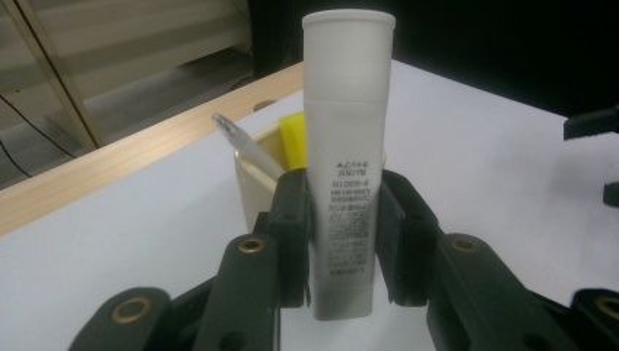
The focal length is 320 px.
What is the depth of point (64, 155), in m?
1.38
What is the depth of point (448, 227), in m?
0.30
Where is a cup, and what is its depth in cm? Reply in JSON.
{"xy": [251, 182], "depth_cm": 19.6}
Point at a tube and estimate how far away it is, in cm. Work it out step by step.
Position in the image: (346, 160)
Endpoints: (308, 165), (383, 165)
Size in the image = 383 - 308 = 75 px
True size: about 2.1 cm
Distance from the camera = focal length * true size / size in the image = 320 * 2.1 / 75 = 9.0 cm
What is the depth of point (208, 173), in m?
0.35
